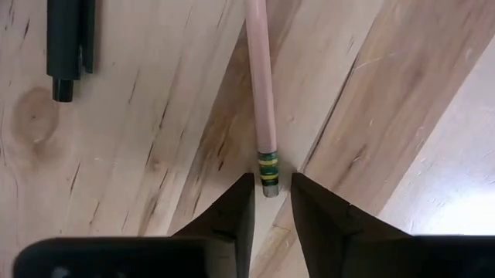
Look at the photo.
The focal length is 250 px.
Q1. From the tips of the fingers, how far is it to the pale pencil at (260, 85) in centimetres?
A1. 4.2 centimeters

